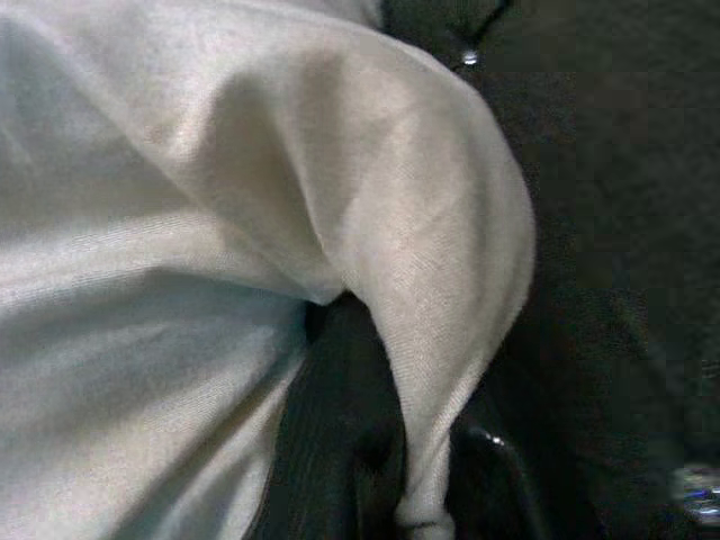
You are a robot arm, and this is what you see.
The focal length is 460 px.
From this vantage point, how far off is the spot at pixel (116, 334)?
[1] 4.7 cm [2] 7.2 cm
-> 2
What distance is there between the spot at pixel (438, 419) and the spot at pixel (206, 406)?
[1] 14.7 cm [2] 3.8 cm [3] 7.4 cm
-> 2
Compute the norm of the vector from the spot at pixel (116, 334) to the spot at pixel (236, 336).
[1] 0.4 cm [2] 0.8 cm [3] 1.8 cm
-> 3
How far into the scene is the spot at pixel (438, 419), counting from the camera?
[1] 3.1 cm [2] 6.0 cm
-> 2
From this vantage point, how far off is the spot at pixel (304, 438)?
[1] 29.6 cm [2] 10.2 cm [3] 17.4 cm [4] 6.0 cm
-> 4
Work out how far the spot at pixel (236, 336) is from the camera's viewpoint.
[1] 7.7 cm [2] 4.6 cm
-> 1
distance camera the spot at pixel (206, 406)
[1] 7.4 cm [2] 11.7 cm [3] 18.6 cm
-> 1
